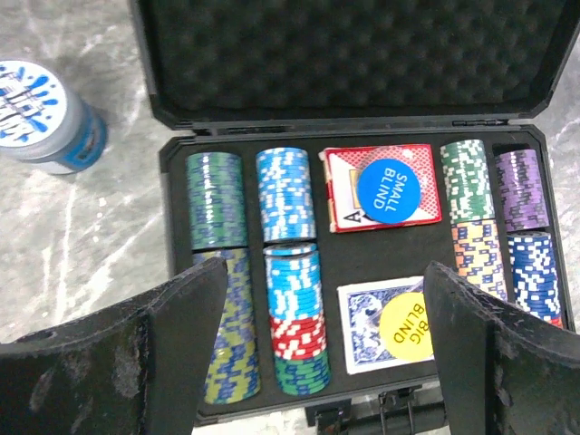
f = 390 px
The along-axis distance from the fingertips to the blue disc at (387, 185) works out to 126 mm.
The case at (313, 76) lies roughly 202 mm from the fingertips.
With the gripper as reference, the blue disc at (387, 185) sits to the right.
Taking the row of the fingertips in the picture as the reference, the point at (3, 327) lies below it.
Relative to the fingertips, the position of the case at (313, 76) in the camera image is higher.
